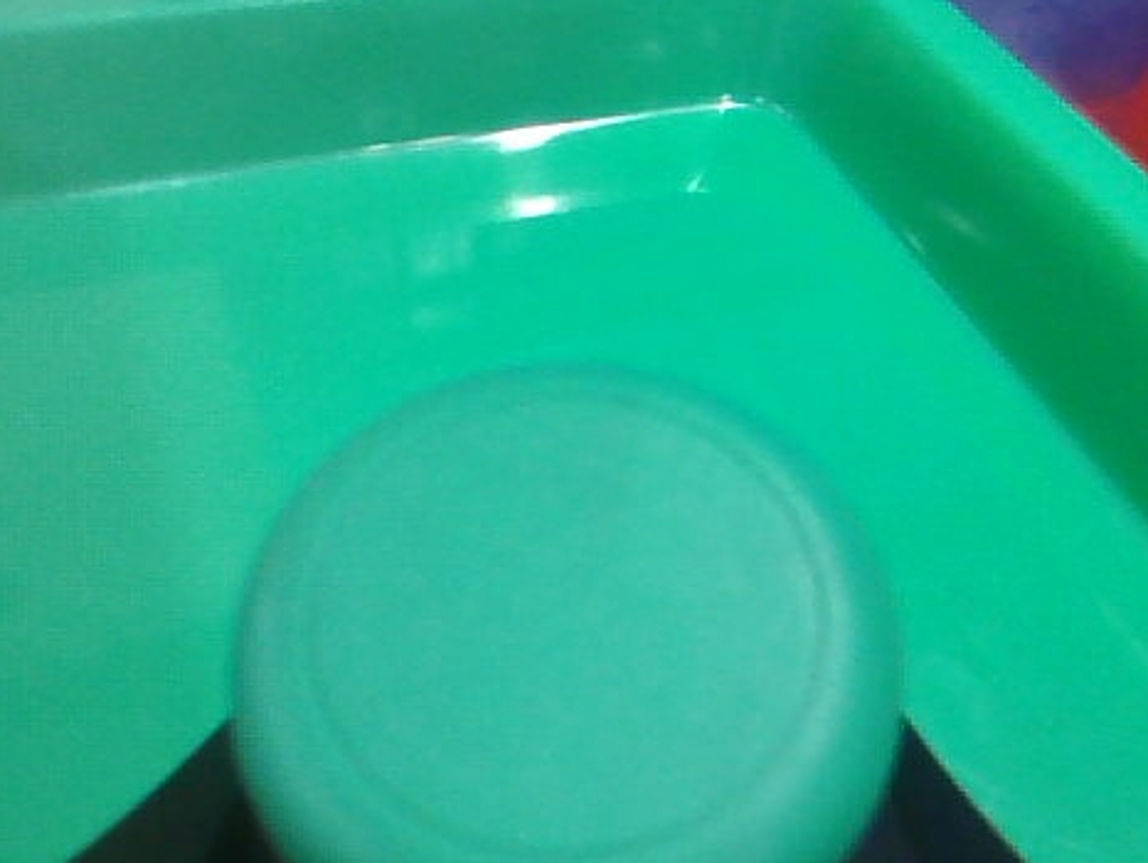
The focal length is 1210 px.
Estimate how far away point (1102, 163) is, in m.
0.200
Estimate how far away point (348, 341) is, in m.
0.205
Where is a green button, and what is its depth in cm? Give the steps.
Position in the image: (567, 723)
Opposite edges: (242, 683), (895, 683)
Size in the image = 895 − 242 = 653 px
Physical size ≈ 3.7 cm
Depth = focal length × physical size / size in the image = 1210 × 3.7 / 653 = 6.9 cm
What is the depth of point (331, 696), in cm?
6.5
